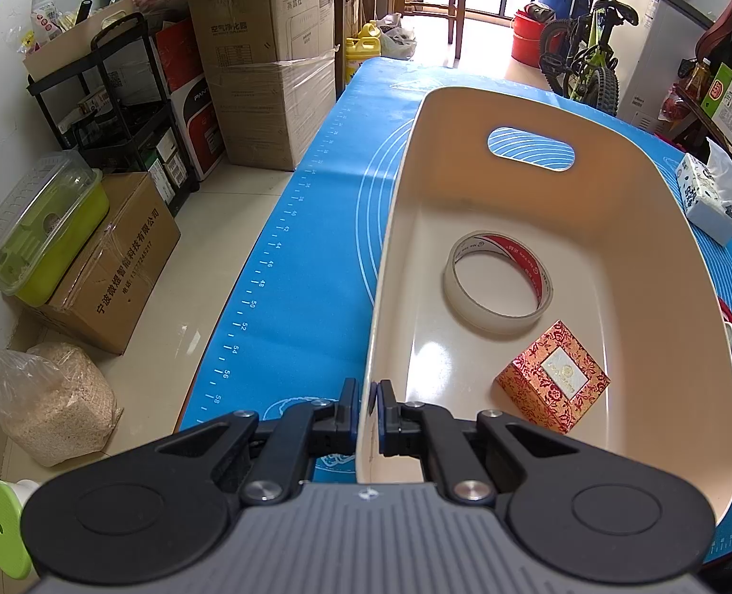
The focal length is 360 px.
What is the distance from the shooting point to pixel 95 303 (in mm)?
587

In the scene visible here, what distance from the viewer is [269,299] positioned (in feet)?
0.866

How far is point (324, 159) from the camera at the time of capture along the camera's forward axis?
0.353 meters

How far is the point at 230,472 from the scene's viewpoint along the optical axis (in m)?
0.065

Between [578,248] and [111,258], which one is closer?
[578,248]

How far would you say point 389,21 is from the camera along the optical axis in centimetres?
135.5

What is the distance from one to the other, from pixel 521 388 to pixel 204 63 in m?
1.007

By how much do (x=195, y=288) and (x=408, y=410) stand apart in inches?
31.64

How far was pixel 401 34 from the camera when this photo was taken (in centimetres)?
134.6

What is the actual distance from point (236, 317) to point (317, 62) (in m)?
0.935

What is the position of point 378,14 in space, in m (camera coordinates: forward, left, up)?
(1.433, -0.058, 1.488)

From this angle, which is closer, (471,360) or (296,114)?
(471,360)

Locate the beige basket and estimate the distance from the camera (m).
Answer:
(607,220), 0.264 m

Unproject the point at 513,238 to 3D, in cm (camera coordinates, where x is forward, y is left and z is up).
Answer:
(29.8, -13.2, 5.3)

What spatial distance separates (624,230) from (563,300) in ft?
0.282

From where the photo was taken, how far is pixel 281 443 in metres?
0.073

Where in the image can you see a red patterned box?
(555, 377)

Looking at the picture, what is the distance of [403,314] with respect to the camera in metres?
0.251

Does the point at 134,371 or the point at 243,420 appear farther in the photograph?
the point at 134,371
